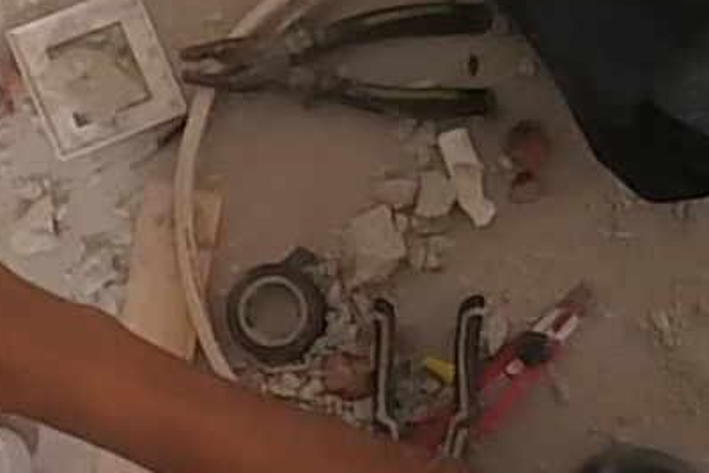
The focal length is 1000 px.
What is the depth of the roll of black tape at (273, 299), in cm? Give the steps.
Opposite edges: (278, 261), (277, 368)
Real size across the line of sight ≈ 6.8 cm
Size in pixels = √((278 − 277)² + (368 − 261)²) = 107 px
Distance = focal length × real size ÷ size in pixels = 1000 × 6.8 ÷ 107 = 63.6 cm
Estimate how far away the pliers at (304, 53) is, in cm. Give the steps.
Opposite edges: (183, 49), (485, 33)
Real size across the line of sight ≈ 19.1 cm
Size in pixels = √((485 − 183)² + (49 − 33)²) = 302 px
Distance = focal length × real size ÷ size in pixels = 1000 × 19.1 ÷ 302 = 63.2 cm
